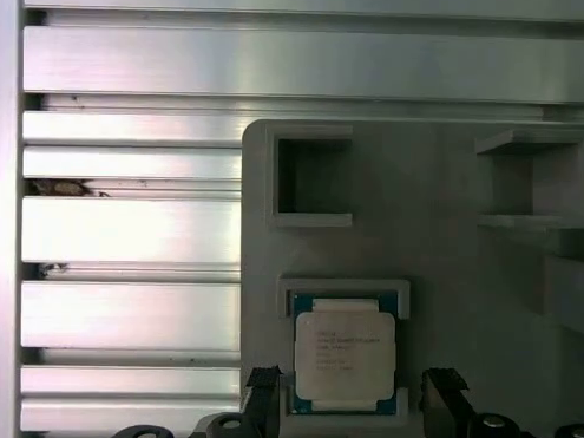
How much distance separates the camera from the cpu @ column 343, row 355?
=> 200 millimeters
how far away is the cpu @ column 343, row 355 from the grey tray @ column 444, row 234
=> 71 millimeters
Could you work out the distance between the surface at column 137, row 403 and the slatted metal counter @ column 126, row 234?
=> 80 millimeters
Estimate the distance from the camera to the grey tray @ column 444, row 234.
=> 211 millimeters
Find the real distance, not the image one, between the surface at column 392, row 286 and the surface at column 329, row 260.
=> 31 millimeters
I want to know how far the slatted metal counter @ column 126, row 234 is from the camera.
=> 225 millimeters
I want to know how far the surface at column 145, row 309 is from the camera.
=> 225 millimeters
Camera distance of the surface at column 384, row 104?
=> 217 millimeters
